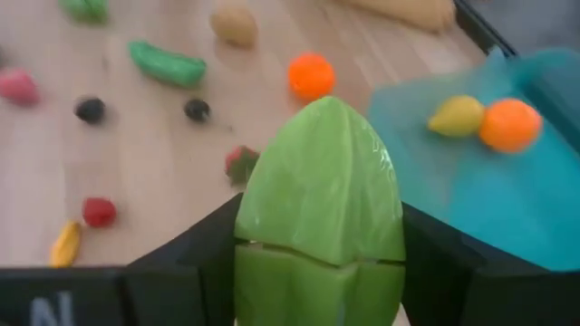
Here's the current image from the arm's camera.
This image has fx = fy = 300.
Input: Estimate the distance between the fingertips and the light-green toy fruit located at (319, 194). (Unit: centimeters)
Output: About 3.2 cm
